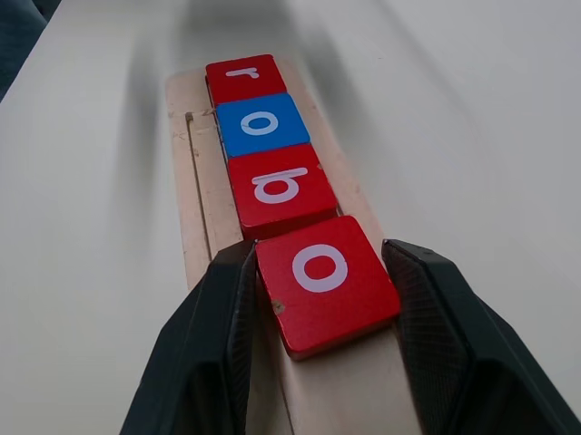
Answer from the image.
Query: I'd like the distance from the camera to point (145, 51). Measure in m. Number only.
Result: 0.198
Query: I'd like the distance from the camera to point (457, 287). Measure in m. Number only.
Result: 0.073
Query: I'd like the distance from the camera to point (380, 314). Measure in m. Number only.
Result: 0.087
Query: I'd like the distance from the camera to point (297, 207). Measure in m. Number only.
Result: 0.107
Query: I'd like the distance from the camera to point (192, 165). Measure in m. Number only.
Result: 0.134
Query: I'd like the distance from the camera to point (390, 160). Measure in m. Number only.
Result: 0.140
